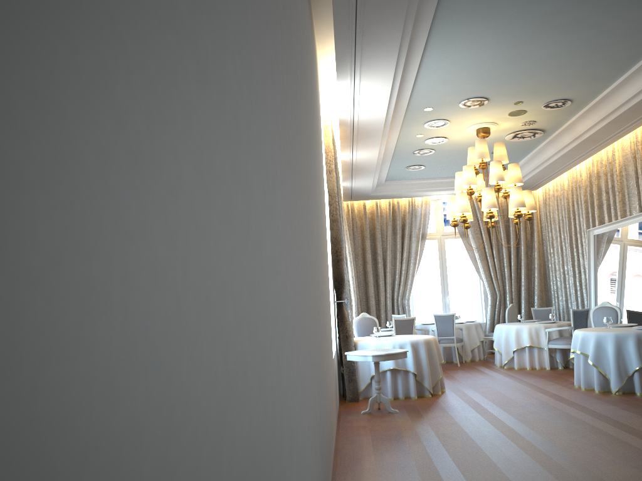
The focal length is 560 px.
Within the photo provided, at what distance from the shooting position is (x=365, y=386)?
26.6ft

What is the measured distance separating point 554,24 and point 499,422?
4430mm

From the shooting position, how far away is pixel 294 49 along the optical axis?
9.64ft

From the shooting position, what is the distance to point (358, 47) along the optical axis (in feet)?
19.2

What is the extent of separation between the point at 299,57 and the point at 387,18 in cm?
234

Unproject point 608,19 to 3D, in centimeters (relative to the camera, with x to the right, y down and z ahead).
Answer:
(312, -240, 604)

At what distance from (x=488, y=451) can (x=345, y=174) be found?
7292 mm

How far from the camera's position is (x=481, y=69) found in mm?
7197

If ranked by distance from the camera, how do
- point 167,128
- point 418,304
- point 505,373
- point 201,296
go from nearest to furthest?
point 167,128 → point 201,296 → point 505,373 → point 418,304

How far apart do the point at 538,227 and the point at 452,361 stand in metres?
4.37

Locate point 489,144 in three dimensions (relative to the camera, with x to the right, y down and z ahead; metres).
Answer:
(3.25, -1.85, 10.75)

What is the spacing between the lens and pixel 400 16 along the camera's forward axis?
5.25 m

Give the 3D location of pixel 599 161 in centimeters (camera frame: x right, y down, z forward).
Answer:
(549, -155, 1096)

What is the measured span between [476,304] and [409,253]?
7.50m

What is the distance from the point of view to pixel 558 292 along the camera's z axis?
13.3 meters

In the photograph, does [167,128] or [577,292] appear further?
[577,292]

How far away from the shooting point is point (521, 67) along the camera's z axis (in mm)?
7201

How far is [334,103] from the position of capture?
28.8 feet

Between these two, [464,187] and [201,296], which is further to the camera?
[464,187]

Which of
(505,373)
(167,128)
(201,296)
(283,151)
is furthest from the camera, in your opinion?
(505,373)

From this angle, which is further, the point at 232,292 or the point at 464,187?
the point at 464,187

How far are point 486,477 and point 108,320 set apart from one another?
4.45m

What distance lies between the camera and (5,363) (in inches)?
13.5
